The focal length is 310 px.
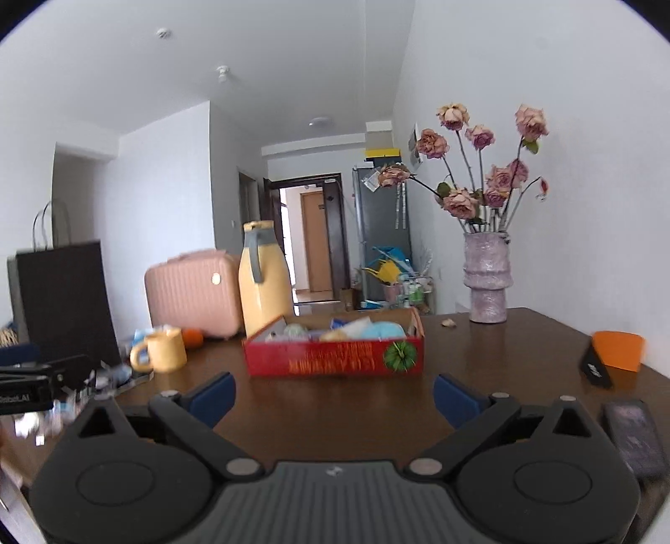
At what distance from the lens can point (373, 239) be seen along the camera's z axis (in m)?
3.344

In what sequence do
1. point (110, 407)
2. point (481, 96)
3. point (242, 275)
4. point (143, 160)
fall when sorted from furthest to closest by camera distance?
point (143, 160), point (481, 96), point (242, 275), point (110, 407)

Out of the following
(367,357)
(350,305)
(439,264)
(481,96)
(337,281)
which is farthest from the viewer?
(337,281)

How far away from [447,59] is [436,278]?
153.8 centimetres

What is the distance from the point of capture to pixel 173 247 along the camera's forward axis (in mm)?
2984

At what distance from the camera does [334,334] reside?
1.979ft

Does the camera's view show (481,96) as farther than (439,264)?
No

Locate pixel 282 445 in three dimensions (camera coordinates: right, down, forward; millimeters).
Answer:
(-66, 179, 355)

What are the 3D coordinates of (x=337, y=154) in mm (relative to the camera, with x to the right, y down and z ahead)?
(20, -2394, 4713)

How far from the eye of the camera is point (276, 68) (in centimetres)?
227.4

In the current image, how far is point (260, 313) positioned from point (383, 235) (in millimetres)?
2748

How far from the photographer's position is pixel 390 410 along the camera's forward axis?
1.361 feet

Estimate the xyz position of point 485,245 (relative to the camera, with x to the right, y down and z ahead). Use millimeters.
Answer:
(377, -141, 717)

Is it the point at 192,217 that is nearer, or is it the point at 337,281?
the point at 192,217

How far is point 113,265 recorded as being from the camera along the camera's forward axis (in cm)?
307.4

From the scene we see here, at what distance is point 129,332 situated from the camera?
3.206 metres

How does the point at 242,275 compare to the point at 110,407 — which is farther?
the point at 242,275

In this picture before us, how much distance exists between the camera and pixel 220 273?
2.646 ft

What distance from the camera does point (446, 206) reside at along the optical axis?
635 mm

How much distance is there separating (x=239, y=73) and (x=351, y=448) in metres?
3.127

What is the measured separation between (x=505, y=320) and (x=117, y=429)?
2.864 ft

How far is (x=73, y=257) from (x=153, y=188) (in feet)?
9.778

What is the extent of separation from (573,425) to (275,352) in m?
0.519
